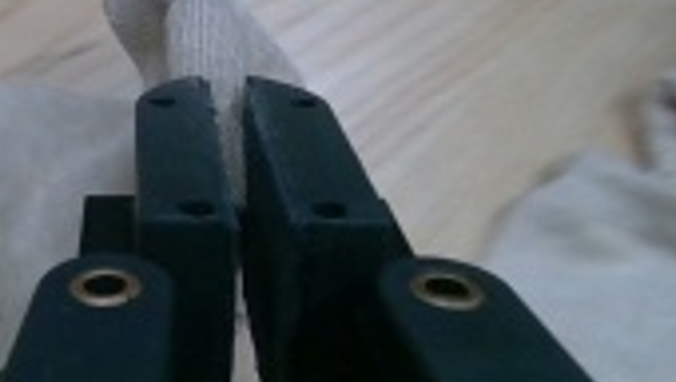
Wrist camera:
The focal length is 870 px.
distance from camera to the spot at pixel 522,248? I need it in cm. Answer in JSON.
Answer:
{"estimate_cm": 17.9}
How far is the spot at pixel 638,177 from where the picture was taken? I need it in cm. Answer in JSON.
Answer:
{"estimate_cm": 17.9}
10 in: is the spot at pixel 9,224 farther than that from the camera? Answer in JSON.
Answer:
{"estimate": false}
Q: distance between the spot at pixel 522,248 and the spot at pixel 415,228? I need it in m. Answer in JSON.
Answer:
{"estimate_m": 0.021}
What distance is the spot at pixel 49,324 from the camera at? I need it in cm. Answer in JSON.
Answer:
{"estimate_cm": 6.2}
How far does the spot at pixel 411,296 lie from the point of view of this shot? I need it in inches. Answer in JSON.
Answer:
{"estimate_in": 2.8}
